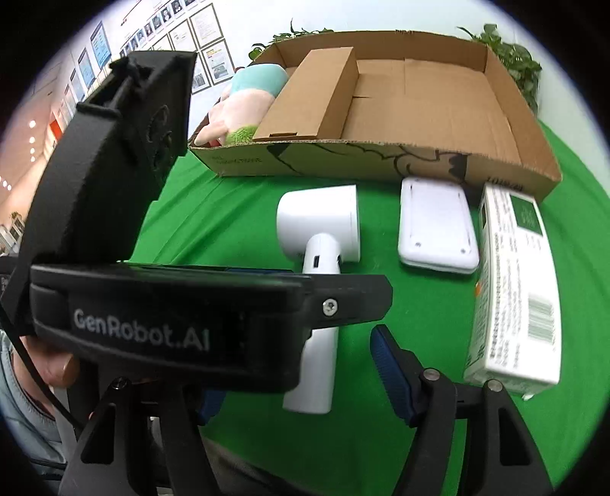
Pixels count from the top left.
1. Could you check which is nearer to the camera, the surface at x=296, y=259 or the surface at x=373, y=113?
The surface at x=296, y=259
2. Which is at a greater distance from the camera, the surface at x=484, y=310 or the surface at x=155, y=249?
The surface at x=155, y=249
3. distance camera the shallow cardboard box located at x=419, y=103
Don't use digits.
Ten inches
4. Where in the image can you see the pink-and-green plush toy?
x=243, y=110
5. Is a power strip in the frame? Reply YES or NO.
NO
